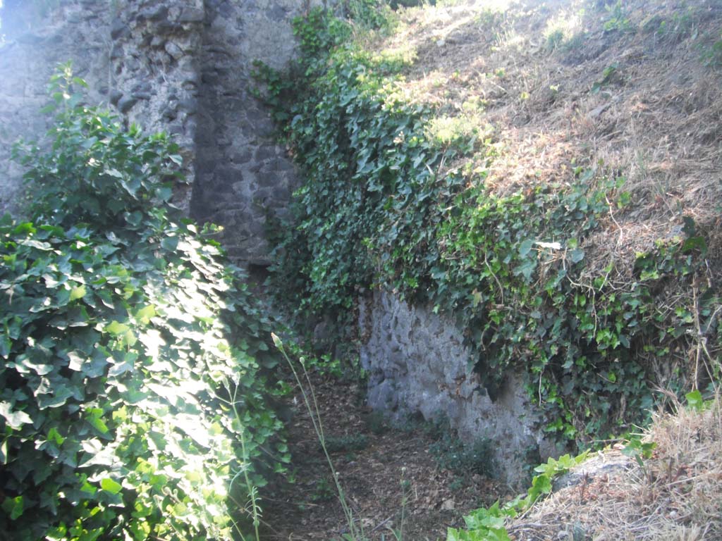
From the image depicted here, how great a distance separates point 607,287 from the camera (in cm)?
344

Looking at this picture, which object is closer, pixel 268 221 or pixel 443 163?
pixel 443 163

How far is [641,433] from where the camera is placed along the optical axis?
300cm

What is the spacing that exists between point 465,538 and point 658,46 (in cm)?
489

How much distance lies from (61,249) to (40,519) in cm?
131

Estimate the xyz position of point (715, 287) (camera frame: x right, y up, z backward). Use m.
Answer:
(1.80, -0.09, -3.14)

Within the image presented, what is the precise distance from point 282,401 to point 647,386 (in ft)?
8.35

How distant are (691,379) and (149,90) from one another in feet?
20.0

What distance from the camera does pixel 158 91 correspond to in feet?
22.8

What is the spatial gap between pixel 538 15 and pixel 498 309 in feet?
15.5

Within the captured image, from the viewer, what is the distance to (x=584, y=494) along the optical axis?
8.09 ft

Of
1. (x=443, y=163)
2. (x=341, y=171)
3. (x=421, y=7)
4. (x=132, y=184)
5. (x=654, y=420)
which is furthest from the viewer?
(x=421, y=7)

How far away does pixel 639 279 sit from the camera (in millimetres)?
3379

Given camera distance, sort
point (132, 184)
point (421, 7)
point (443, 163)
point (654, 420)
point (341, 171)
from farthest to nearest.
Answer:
point (421, 7) → point (341, 171) → point (443, 163) → point (132, 184) → point (654, 420)

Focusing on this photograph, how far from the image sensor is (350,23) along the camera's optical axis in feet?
26.2

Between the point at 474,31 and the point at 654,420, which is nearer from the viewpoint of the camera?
the point at 654,420

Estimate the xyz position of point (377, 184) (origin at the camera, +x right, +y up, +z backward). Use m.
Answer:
(0.15, 0.79, -5.70)

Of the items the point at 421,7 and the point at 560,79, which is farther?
the point at 421,7

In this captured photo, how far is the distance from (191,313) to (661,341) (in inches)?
103

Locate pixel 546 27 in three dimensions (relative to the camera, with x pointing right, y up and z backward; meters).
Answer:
(2.06, 2.70, -6.89)

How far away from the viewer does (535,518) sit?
246cm

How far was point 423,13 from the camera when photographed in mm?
8516

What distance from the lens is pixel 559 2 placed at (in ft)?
24.3
